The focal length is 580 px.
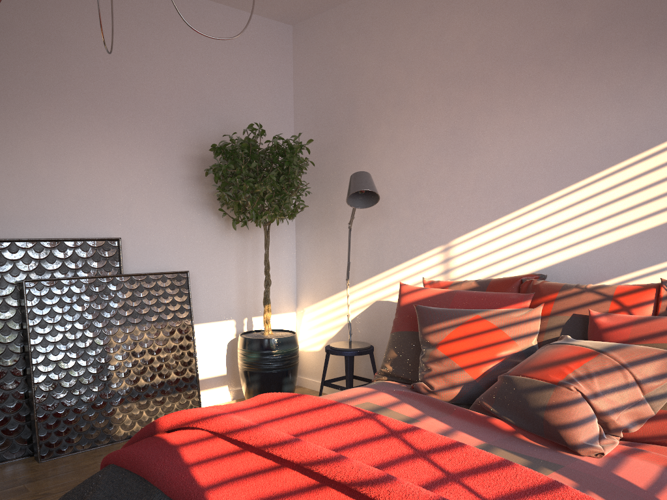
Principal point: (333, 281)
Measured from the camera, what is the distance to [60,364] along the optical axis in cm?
331

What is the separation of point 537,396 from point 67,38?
329 cm

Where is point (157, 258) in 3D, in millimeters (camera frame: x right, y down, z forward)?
(-1193, -160, 3921)

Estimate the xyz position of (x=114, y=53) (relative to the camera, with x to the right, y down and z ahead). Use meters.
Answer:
(-1.38, -1.44, 3.65)

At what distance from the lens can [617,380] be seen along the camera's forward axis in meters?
2.01

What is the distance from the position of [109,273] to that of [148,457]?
1.98 m

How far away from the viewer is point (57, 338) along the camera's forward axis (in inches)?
130

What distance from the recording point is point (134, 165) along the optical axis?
12.4ft

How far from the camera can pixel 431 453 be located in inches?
66.2

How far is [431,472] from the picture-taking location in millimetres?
1599

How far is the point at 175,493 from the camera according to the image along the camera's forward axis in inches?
66.9

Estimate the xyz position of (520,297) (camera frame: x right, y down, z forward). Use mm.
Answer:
(930, 80, 2866)

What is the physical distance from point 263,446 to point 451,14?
9.57 ft

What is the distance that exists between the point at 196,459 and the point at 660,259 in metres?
2.28

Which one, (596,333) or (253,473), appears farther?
(596,333)

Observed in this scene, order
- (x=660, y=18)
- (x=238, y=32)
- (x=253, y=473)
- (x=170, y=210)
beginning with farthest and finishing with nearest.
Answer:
(x=238, y=32) → (x=170, y=210) → (x=660, y=18) → (x=253, y=473)

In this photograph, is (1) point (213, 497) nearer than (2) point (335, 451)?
Yes

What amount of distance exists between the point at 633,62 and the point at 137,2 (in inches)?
117

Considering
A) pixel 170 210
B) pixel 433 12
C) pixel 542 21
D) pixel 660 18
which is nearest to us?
pixel 660 18

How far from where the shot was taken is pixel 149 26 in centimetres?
380

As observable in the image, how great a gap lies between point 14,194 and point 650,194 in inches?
133

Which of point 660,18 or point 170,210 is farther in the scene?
point 170,210

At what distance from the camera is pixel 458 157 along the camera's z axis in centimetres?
353
